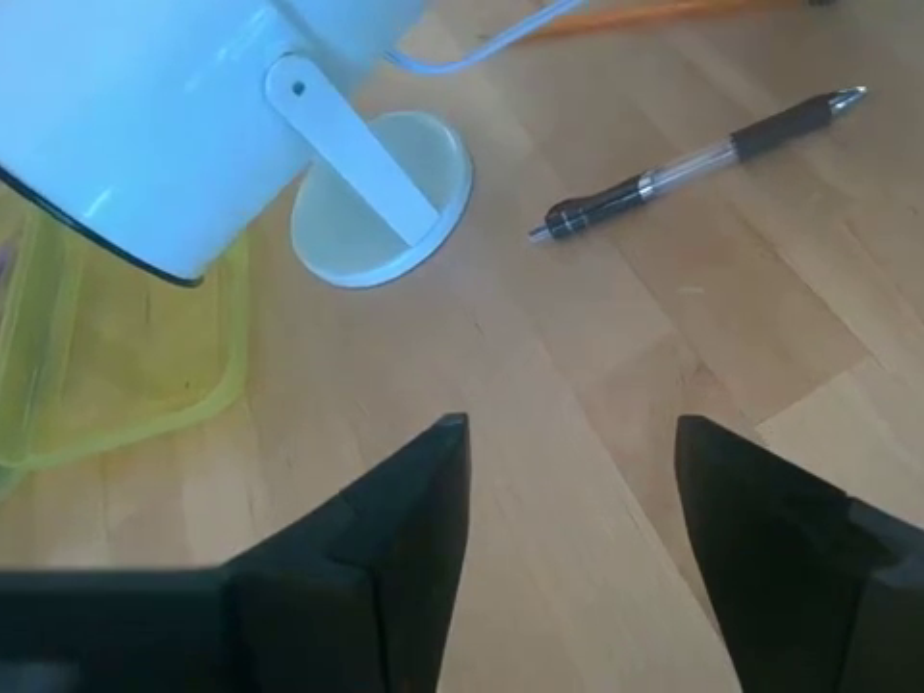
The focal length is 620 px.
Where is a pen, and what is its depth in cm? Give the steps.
Position in the image: (707, 158)
Opposite edges: (529, 234), (865, 94)
Apparent size = √((865 − 529)² + (234 − 94)²) = 364 px
Actual size ≈ 14.9 cm
Depth = focal length × actual size / apparent size = 620 × 14.9 / 364 = 25.4 cm
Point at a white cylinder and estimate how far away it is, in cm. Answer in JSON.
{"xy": [137, 116], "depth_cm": 19.2}
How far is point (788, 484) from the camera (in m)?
0.077
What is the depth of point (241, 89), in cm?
20.4
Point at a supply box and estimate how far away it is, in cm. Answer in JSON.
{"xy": [81, 366], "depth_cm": 36.7}
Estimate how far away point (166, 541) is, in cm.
28.7
